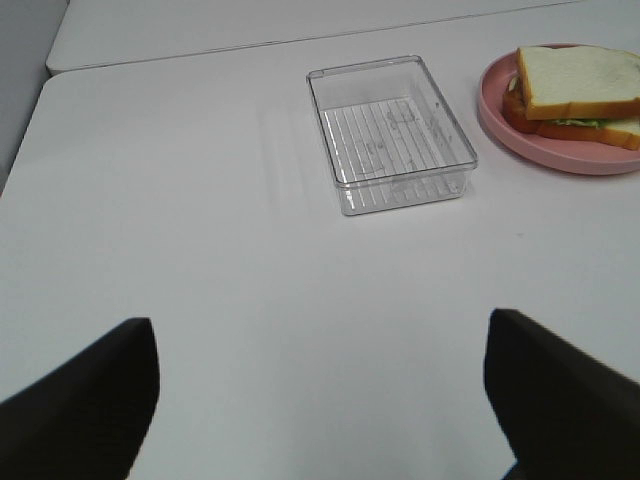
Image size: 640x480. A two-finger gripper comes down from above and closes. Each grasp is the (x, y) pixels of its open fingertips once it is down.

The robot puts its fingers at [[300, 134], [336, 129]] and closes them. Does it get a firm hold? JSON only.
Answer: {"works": true}

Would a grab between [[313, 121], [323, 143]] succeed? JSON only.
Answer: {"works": false, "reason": "too_narrow"}

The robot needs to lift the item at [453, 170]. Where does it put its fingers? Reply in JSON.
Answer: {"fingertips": [[310, 162], [340, 158]]}

